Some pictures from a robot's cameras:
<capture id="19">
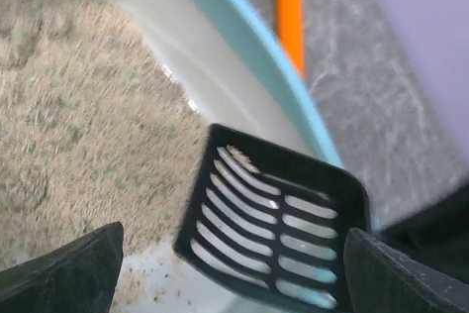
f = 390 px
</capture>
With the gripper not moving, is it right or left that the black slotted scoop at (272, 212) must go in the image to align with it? left
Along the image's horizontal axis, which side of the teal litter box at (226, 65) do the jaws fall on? right
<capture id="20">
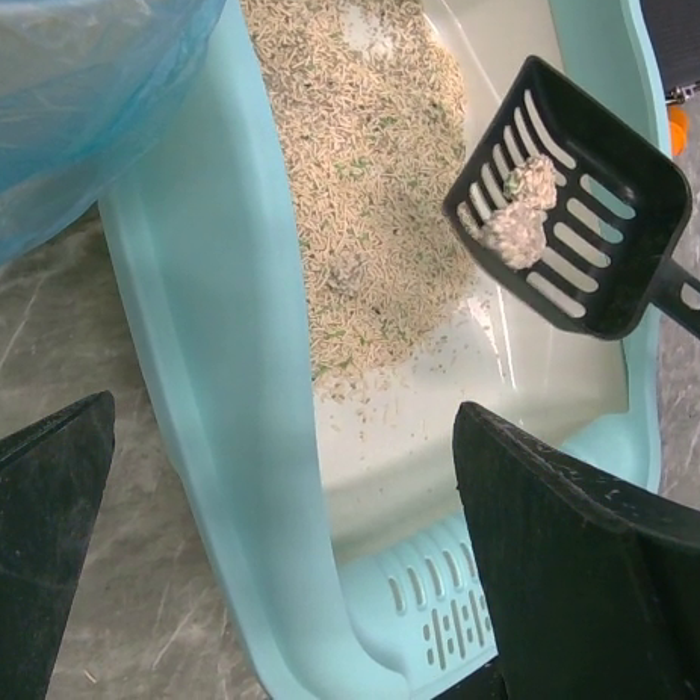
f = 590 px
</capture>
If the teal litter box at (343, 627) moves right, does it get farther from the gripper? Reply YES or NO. YES
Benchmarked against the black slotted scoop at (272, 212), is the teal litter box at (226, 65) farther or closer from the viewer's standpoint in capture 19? farther
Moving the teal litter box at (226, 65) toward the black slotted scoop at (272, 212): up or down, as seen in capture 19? down
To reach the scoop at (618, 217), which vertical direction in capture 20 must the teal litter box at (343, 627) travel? up
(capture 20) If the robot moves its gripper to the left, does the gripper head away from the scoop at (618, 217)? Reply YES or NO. YES
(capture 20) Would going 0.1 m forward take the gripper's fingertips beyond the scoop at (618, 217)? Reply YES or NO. NO
